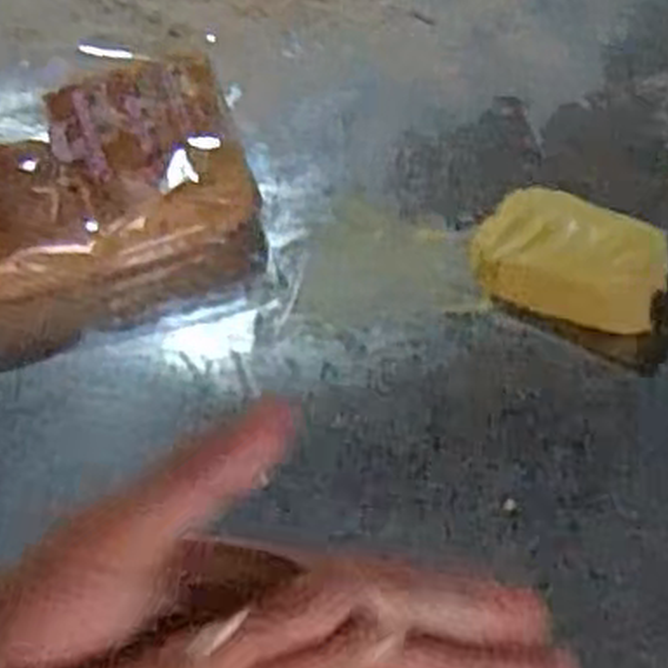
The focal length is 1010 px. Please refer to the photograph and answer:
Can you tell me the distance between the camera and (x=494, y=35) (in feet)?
2.49

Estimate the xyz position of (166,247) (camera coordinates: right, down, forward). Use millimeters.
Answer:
(-102, -53, 618)

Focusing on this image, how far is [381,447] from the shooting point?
0.58 meters

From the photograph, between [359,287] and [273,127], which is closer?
[359,287]

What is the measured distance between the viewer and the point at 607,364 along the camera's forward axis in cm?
59.6

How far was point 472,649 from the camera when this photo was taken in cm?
32.2

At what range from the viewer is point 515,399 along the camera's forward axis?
587 mm

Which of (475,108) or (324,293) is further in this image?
(475,108)

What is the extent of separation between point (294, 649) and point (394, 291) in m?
0.34

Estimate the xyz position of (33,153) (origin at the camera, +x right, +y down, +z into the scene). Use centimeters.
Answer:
(-18.0, -10.8, 60.5)

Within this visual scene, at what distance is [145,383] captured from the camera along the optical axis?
1.941ft

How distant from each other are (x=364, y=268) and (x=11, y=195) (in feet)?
0.71

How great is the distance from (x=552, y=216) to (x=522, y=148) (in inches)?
3.53

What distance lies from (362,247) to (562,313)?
0.13 meters

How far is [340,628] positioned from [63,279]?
1.173 feet

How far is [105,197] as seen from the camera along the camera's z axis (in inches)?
23.55

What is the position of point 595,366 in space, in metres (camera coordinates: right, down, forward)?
(0.151, 0.017, 0.595)

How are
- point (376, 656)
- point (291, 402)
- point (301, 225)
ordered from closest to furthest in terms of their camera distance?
point (376, 656) → point (291, 402) → point (301, 225)

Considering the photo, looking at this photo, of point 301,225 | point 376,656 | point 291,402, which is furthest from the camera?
point 301,225

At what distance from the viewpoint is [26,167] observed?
0.60 m

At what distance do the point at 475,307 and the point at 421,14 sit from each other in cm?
28.3

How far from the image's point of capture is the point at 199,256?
63.6 cm

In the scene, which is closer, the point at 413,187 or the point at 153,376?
the point at 153,376
